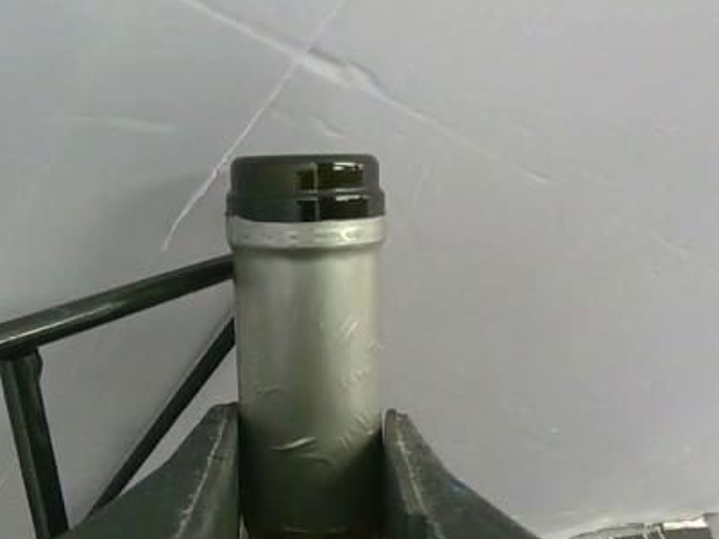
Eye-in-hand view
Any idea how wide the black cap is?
0.01m.
